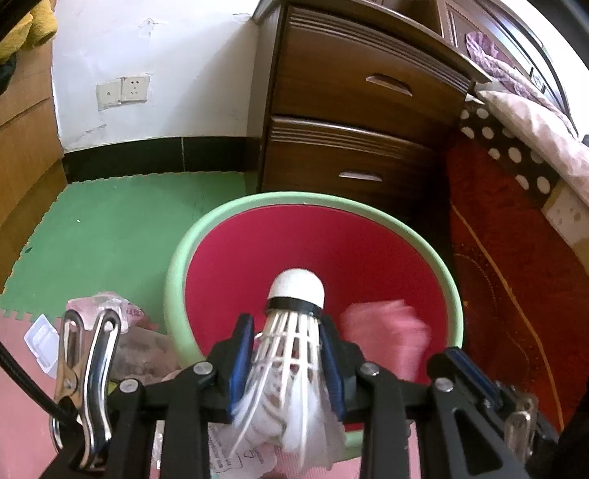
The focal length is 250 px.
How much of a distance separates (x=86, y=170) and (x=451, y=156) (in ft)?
3.58

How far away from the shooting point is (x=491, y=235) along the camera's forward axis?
0.36 metres

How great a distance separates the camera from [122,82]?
19.31 inches

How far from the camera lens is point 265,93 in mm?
363

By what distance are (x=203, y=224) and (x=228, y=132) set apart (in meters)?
0.61

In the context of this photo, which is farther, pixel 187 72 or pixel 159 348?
pixel 187 72

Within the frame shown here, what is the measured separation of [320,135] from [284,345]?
0.38 m

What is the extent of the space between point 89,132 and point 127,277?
21.95 inches

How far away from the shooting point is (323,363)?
0.302 feet

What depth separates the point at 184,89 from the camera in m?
0.57

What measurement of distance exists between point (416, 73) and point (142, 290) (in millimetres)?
651

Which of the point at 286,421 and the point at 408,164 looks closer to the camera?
the point at 286,421

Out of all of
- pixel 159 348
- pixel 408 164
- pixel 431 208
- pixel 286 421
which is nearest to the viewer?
pixel 286 421

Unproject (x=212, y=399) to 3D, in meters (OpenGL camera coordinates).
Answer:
(-0.026, -0.051, -0.065)

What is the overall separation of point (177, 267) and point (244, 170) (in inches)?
26.31

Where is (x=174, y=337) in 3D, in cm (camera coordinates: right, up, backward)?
(-7.0, -5.7, -12.5)

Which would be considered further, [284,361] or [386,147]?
[386,147]

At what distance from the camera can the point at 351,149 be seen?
429 millimetres

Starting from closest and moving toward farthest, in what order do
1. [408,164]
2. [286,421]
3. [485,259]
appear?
1. [286,421]
2. [485,259]
3. [408,164]

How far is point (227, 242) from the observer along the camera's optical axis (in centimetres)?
23.5

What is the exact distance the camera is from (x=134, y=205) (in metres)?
0.59

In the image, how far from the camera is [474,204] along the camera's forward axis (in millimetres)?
399

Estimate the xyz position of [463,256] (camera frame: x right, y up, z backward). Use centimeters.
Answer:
(34.5, -2.8, -42.3)
